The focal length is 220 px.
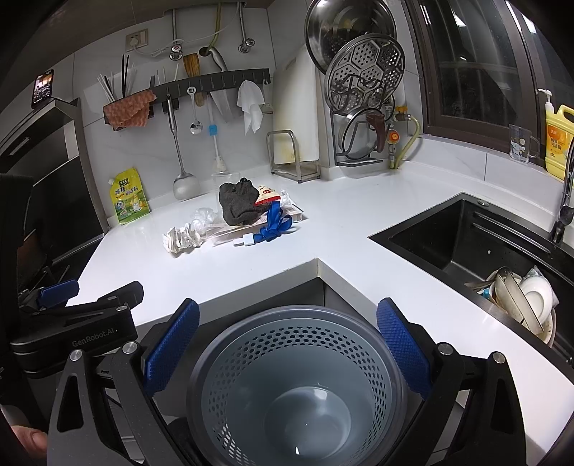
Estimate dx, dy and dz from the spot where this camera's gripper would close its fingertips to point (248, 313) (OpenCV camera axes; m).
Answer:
(-0.060, 0.066, 0.183)

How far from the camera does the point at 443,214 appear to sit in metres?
0.411

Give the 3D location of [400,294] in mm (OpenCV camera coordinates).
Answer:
(129, 58, 226)

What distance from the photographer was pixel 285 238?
374 mm

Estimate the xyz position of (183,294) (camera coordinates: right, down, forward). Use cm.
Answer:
(-14.4, 6.9, 27.3)

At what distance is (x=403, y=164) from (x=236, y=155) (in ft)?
2.048

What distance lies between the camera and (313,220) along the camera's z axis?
16.56 inches

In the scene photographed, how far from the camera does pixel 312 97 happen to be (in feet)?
1.651

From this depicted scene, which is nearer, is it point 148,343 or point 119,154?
point 148,343

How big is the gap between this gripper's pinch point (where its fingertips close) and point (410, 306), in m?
0.158

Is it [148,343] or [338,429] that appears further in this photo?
[338,429]

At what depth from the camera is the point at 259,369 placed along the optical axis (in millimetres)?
345

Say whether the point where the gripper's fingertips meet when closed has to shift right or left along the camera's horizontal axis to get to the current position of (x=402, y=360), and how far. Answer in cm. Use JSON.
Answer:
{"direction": "right", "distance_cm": 5.0}

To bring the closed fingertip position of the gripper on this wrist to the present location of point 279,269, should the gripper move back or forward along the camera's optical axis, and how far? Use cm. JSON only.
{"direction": "forward", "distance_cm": 17.1}

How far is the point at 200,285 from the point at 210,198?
0.438m

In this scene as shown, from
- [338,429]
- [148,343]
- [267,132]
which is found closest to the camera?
[148,343]

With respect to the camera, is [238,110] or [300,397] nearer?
[300,397]

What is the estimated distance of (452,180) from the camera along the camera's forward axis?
54.1 centimetres

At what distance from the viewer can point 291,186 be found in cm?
64.9

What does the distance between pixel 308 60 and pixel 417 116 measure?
47.2cm

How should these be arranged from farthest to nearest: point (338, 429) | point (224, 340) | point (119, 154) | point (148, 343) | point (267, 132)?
point (267, 132), point (119, 154), point (338, 429), point (224, 340), point (148, 343)

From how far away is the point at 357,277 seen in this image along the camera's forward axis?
0.868 ft

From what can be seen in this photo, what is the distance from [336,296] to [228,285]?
169mm

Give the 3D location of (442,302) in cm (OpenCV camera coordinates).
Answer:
(17.5, 6.6, 20.0)

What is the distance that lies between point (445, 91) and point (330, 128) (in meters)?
0.553

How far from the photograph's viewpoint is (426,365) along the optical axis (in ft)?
0.201

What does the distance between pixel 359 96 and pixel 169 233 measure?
611 millimetres
